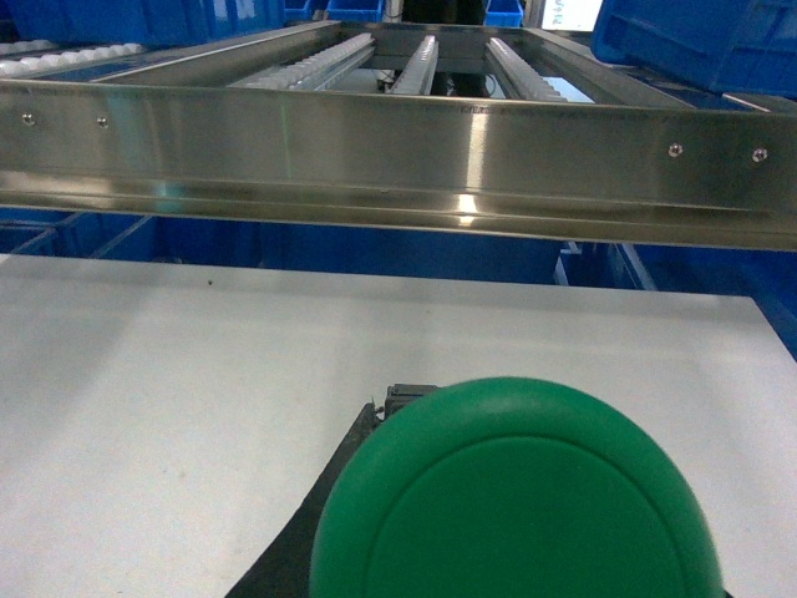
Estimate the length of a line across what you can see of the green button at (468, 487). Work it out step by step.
True size ≈ 4.9 cm
Edges: (331, 487), (690, 487)
Size in pixels = 690 - 331 = 359 px
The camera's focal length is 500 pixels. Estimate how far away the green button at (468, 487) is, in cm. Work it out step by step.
Depth = focal length * true size / size in pixels = 500 * 4.9 / 359 = 6.8 cm
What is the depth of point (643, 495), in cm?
6.3
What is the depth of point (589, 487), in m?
0.062
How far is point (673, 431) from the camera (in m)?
0.356
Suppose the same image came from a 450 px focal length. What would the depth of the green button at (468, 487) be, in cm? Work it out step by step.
Depth = focal length * true size / size in pixels = 450 * 4.9 / 359 = 6.1 cm
